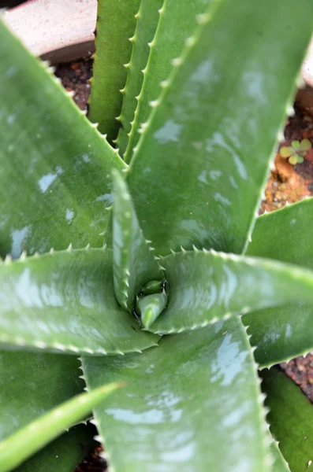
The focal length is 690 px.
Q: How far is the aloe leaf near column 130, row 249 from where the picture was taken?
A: The camera sees the aloe leaf near column 130, row 249 at a depth of 336 millimetres.
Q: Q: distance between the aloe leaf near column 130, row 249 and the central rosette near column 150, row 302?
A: From the aloe leaf near column 130, row 249 to the central rosette near column 150, row 302 it is 41 millimetres.
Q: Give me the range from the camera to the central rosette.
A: From the lens, the central rosette is about 365 millimetres away.
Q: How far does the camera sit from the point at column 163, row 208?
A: Looking through the camera, the point at column 163, row 208 is about 378 millimetres away.
